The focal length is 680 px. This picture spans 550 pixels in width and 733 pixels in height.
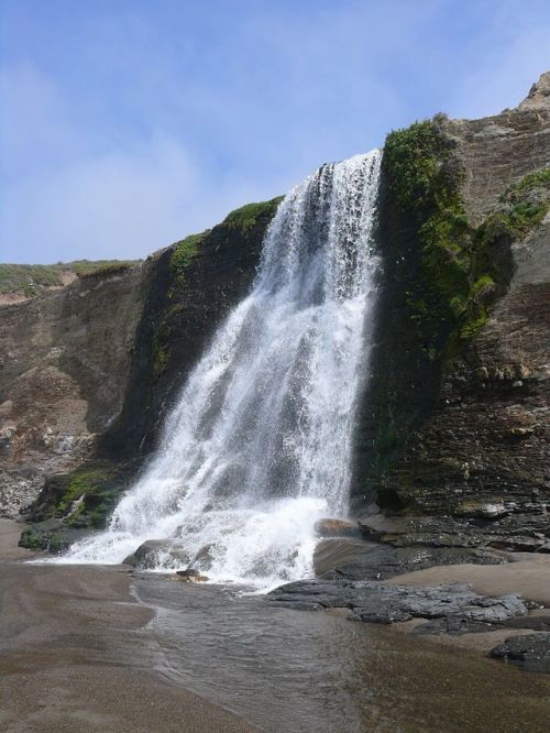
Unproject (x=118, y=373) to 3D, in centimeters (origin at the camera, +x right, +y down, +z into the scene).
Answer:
(-744, 34, 3238)

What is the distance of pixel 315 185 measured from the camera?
23047 millimetres

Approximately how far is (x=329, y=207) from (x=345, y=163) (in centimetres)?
161

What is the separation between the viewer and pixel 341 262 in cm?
2091

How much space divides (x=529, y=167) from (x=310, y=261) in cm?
725

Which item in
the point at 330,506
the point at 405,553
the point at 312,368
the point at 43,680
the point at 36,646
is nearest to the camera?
the point at 43,680

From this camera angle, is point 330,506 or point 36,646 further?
point 330,506

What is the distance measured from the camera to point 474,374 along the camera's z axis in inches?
534

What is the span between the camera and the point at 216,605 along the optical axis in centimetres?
993

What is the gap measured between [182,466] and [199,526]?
528 centimetres

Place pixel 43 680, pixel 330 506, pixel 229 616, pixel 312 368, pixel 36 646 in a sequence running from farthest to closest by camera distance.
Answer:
pixel 312 368, pixel 330 506, pixel 229 616, pixel 36 646, pixel 43 680

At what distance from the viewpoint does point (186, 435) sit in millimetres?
22188

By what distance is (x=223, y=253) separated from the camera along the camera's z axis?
89.8ft

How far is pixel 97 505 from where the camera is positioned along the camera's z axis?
67.7ft

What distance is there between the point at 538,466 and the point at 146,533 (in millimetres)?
10478

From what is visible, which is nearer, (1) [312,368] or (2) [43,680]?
(2) [43,680]

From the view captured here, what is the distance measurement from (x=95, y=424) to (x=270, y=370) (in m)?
13.6

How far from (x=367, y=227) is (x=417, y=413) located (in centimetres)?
744

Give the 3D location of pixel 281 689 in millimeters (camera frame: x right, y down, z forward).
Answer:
(51, 2725, 5762)

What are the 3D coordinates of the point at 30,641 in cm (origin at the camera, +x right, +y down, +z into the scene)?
(-266, 298, 742)

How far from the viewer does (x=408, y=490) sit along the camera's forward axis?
13.1 metres

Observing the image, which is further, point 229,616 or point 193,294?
point 193,294

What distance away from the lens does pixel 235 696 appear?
5570 millimetres
